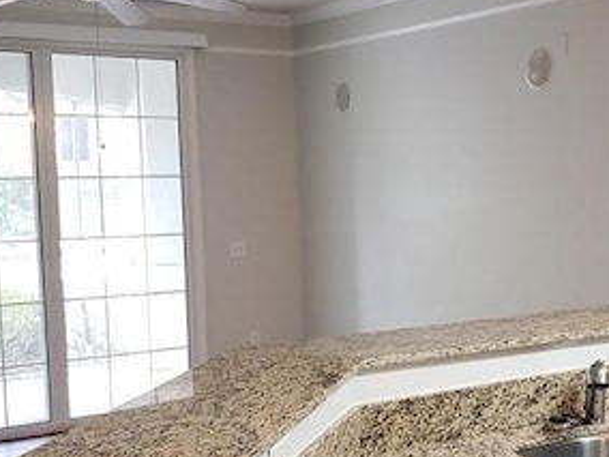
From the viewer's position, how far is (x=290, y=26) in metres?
7.16

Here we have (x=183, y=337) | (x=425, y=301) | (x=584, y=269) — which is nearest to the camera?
(x=584, y=269)

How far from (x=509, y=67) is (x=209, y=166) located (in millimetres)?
2511

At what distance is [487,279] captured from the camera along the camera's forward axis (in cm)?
539

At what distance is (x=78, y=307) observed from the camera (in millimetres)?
6598

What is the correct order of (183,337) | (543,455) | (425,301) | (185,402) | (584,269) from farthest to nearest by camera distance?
(183,337) → (425,301) → (584,269) → (543,455) → (185,402)

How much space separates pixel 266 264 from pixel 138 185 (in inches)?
41.1

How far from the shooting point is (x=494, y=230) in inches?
210

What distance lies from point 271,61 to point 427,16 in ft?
5.41

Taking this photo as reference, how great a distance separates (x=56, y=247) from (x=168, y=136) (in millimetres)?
1046

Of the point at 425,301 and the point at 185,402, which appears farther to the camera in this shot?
the point at 425,301

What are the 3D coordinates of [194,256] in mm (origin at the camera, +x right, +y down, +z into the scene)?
(-731, 195, 6941)

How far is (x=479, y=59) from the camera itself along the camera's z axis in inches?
212

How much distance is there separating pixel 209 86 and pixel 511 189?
2.55m

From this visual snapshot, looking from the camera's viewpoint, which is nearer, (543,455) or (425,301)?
(543,455)

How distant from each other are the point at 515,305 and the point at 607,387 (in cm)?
269

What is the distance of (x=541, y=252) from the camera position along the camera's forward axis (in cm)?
500

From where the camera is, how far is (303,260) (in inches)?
286

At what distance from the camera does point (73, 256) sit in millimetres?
6568

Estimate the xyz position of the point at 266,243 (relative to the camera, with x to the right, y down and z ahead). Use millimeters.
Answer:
(-254, 111, 7179)

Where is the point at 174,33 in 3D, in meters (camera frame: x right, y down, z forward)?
(-0.81, -1.25, 6.75)

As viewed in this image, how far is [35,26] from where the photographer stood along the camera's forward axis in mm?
6360

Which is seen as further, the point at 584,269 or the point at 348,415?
the point at 584,269
